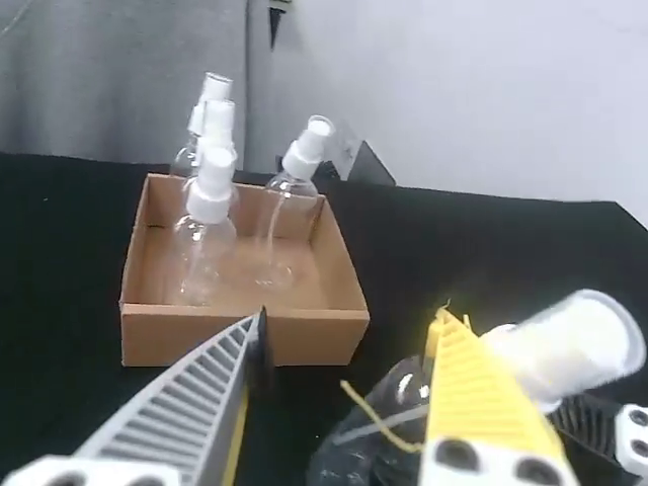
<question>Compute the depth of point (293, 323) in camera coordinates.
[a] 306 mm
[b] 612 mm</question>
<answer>a</answer>
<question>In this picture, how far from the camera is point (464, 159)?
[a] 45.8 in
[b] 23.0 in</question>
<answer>a</answer>
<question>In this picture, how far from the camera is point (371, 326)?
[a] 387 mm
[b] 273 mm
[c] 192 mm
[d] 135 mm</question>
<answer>a</answer>
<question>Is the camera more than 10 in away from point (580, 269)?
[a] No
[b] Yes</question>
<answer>b</answer>
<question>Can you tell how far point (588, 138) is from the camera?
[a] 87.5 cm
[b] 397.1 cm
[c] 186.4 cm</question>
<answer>a</answer>
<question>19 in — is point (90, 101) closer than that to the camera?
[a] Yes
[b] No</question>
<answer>b</answer>
